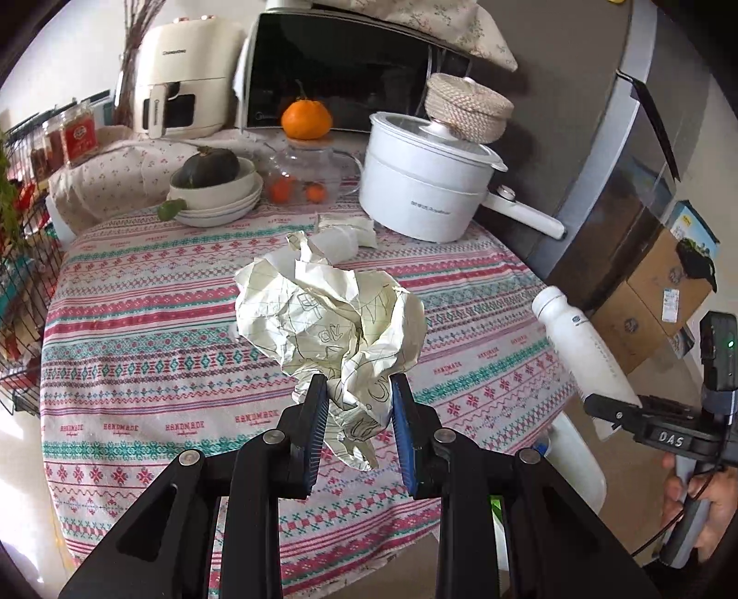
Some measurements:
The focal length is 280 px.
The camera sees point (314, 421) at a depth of 8.9 cm.
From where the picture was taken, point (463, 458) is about 6.6 cm away.
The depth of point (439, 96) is 36.5 cm.
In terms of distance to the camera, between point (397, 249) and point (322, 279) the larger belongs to point (397, 249).
